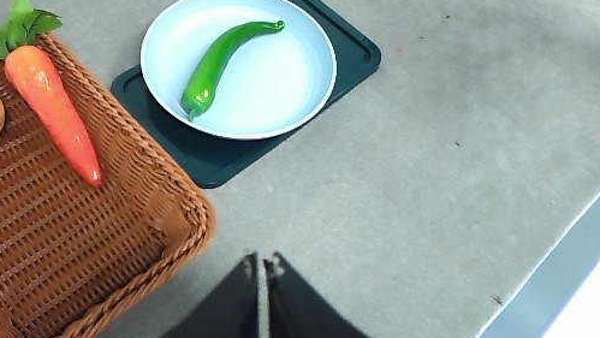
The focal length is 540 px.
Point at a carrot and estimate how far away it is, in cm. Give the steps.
Location: (53, 111)
Endpoints: (11, 11), (99, 164)
Apparent size = sqrt((99 - 11)**2 + (164 - 11)**2) = 177 px
Physical size ~ 15.3 cm
Distance = focal length * physical size / apparent size = 540 * 15.3 / 177 = 46.7 cm
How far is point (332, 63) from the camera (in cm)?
58.0
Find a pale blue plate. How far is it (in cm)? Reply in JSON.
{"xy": [293, 100], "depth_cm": 56.9}
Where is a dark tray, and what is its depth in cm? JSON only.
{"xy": [345, 47], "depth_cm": 61.6}
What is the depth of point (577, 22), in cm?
67.7
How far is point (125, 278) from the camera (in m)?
0.445
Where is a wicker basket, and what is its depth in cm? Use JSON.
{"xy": [51, 267], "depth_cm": 44.3}
